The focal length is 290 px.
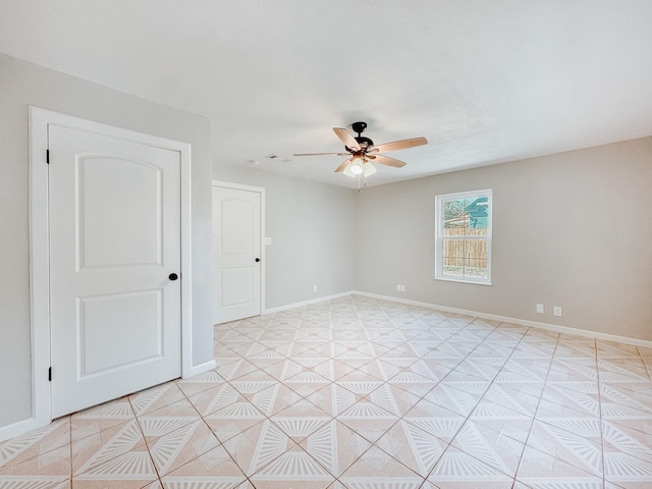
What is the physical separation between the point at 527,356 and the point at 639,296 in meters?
1.58

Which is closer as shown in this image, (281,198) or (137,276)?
(137,276)

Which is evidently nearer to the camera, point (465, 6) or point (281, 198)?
point (465, 6)

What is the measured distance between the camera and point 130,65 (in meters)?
1.93

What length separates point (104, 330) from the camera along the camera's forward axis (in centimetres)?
219

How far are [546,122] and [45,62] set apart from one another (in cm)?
408

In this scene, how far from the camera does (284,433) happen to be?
6.18 feet

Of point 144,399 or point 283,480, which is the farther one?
point 144,399

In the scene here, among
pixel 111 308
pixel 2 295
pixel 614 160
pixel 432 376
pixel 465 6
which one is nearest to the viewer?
pixel 465 6

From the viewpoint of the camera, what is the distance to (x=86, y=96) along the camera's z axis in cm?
209

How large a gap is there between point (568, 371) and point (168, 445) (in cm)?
338

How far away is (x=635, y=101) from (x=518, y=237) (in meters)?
2.11

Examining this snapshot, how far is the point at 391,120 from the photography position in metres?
2.78

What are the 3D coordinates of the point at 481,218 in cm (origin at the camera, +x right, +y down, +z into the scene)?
(247, -41, 464)

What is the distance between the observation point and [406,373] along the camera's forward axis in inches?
107

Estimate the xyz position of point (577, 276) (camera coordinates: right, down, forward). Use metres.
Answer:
(3.21, 0.41, 3.74)

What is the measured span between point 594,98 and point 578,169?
1.69 metres

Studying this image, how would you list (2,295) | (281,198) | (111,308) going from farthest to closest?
(281,198), (111,308), (2,295)

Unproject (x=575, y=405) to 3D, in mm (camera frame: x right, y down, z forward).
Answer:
(1859, 1205, 2182)

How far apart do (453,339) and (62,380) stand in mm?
3754

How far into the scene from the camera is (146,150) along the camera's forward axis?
236 cm

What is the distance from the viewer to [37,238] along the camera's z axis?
6.26ft

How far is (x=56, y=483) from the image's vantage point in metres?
1.50
